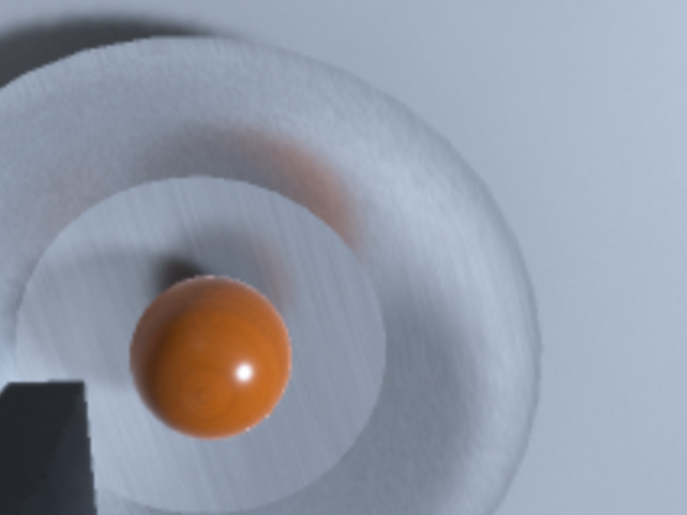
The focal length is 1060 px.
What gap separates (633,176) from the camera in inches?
10.91

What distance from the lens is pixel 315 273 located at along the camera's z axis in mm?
277

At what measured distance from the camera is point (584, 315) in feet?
0.952

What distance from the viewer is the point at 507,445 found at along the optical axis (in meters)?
0.282

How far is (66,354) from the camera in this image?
0.281 meters

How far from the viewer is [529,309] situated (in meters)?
0.268

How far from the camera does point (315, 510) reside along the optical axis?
11.76 inches

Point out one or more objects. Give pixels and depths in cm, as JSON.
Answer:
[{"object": "ball", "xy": [212, 357], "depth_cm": 24.2}, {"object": "plate", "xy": [273, 208], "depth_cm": 27.0}]
